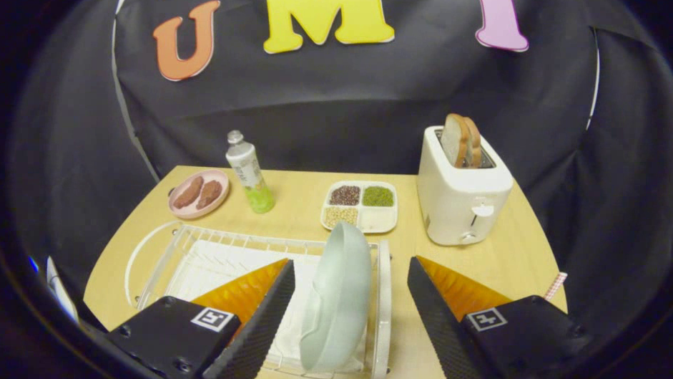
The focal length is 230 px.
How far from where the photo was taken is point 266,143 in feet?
2.27

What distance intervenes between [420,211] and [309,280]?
293 mm

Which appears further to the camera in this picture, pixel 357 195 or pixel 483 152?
pixel 357 195

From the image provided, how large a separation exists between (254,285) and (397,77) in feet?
1.88

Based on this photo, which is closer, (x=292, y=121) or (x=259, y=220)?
(x=259, y=220)

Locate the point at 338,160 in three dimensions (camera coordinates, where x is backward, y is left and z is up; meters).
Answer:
(-0.702, -0.006, 0.100)

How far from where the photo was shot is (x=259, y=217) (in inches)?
20.66

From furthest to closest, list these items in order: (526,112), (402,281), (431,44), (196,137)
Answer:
(196,137), (526,112), (431,44), (402,281)

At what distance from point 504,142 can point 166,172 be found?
1352 mm

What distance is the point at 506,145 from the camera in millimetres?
565

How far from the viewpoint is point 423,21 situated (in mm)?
371

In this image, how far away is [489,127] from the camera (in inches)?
21.22

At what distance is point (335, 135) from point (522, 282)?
24.68 inches

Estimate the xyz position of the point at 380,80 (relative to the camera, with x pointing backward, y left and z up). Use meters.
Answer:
(-0.510, -0.107, 0.311)

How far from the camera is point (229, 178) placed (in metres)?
0.68

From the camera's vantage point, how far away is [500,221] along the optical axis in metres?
0.43

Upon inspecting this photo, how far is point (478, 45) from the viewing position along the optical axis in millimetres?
379
